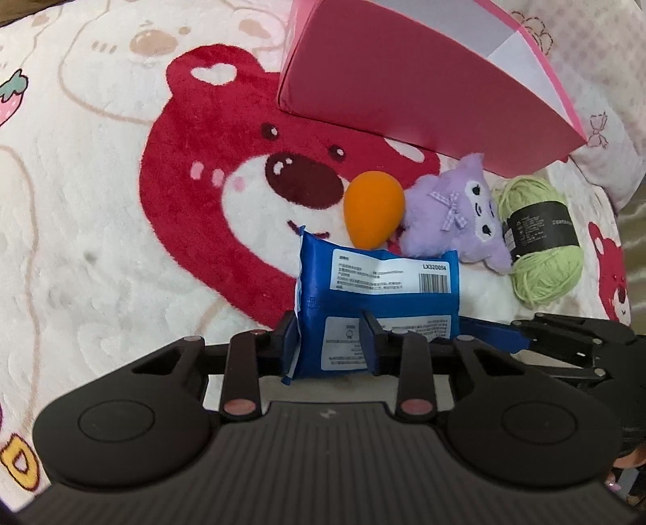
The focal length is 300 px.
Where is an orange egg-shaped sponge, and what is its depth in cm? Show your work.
Location: (373, 201)
Edge pixels: (374, 171), (374, 248)
Span in pixels = 248 - 171 = 77 px
Actual span ≈ 4.8 cm
Distance from the camera = focal length * actual span / span in pixels = 300 * 4.8 / 77 = 18.7 cm
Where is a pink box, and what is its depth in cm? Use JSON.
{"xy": [449, 77], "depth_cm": 16.2}
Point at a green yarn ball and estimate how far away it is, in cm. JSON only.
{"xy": [541, 276], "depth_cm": 20.2}
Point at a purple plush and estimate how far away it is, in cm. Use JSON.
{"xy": [449, 212], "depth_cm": 19.6}
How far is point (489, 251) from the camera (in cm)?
21.3
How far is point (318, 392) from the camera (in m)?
0.150
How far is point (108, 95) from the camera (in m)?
0.163
